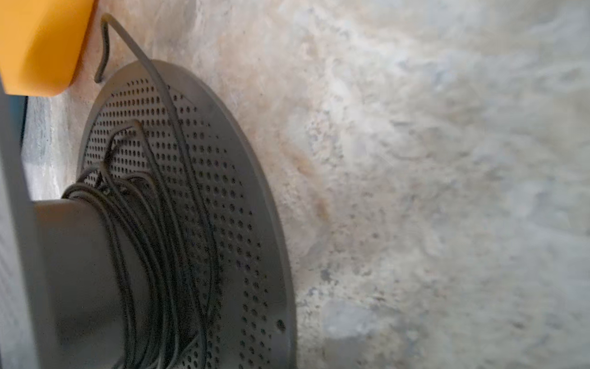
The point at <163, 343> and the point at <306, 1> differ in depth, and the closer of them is the point at <306, 1>.
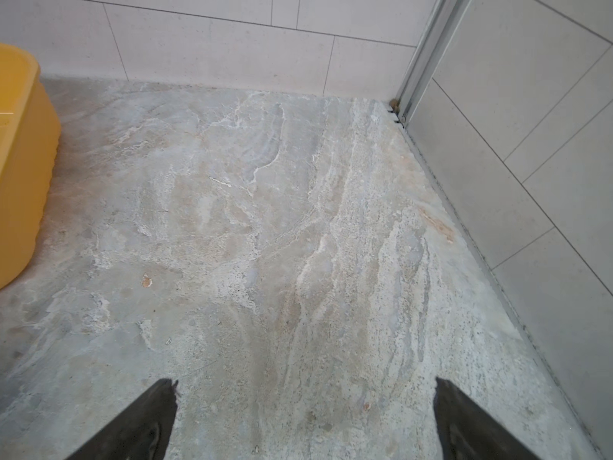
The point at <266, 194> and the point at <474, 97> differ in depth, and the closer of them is the point at <266, 194>.
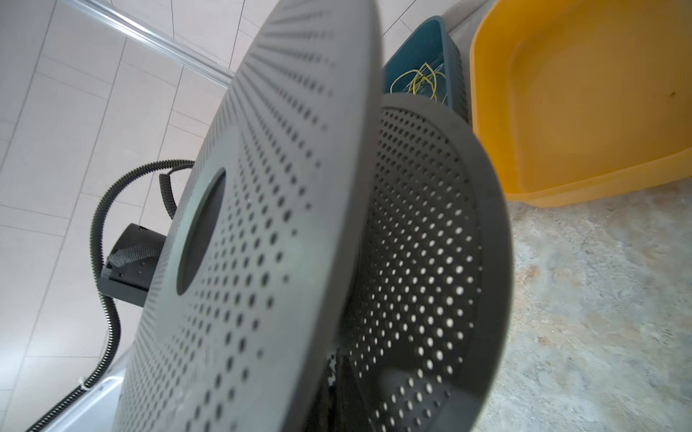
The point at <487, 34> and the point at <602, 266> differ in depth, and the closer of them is the point at <602, 266>.
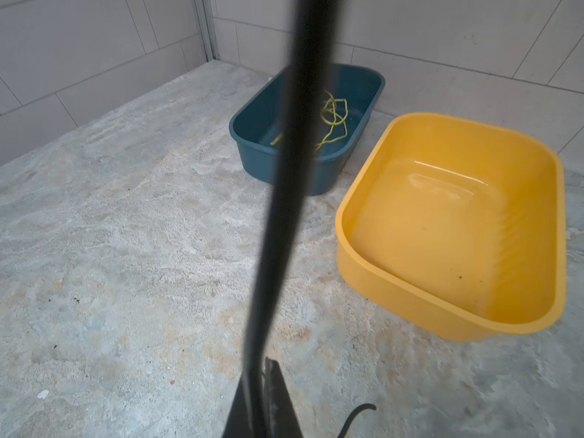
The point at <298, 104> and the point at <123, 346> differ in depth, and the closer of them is the point at <298, 104>.
